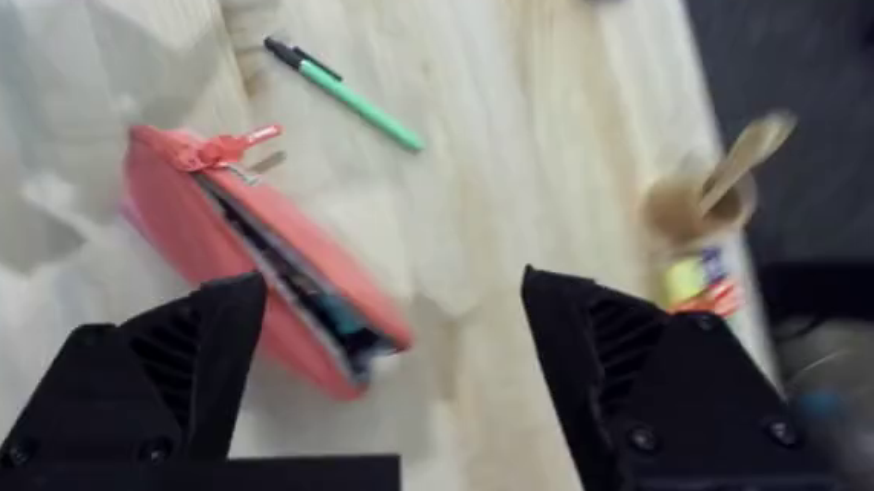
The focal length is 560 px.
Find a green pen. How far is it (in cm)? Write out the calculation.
Pixel: (290, 55)
Edge pixels: (268, 38), (423, 147)
Apparent size = √((423 − 268)² + (147 − 38)²) = 189 px
Physical size ≈ 14.6 cm
Depth = focal length × physical size ÷ apparent size = 560 × 14.6 ÷ 189 = 43.3 cm
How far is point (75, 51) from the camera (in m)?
0.40
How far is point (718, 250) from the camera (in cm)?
49.4
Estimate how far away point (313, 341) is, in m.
0.35
